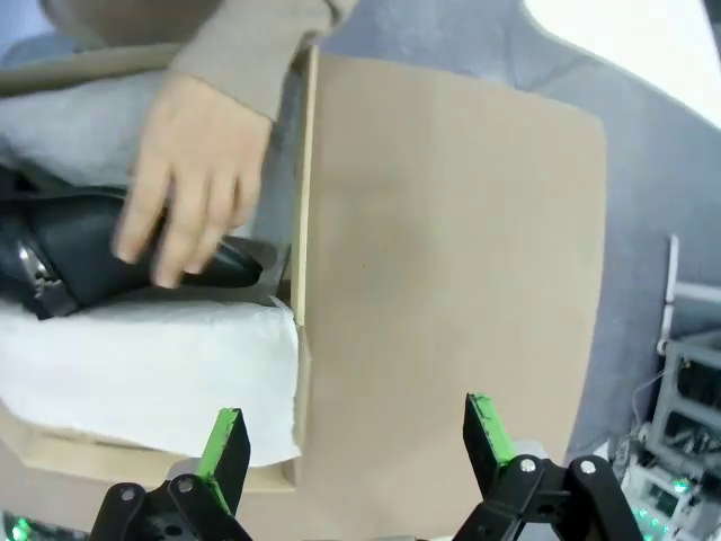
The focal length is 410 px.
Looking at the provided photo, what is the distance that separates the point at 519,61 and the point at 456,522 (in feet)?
5.213

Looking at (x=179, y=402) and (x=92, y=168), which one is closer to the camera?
(x=92, y=168)

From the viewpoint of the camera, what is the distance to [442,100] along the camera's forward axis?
0.416 metres

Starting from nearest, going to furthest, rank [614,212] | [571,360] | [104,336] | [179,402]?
[104,336], [179,402], [571,360], [614,212]

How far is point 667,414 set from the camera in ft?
5.172

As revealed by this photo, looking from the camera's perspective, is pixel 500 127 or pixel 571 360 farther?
pixel 571 360

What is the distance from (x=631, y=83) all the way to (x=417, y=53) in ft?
3.740

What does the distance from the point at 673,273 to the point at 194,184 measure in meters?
2.218

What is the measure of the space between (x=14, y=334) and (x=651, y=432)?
2446 millimetres

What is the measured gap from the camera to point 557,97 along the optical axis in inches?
56.53

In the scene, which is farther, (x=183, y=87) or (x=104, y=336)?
(x=104, y=336)

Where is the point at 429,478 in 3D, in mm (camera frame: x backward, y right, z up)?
(-468, 88, -249)

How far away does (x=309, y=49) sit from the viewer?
0.878 feet

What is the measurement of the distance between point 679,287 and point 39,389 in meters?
2.353

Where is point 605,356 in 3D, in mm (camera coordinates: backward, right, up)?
(-1614, 1125, -349)

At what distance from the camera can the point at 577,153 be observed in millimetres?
462

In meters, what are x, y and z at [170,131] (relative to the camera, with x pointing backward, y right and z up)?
(-0.206, -0.108, 0.085)

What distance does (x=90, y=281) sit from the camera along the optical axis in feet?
0.822

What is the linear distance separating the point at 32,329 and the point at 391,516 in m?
0.456

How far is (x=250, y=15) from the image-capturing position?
20.7 cm

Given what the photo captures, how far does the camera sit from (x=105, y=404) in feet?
1.035

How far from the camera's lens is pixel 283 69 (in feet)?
0.773

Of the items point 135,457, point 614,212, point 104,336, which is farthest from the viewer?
point 614,212
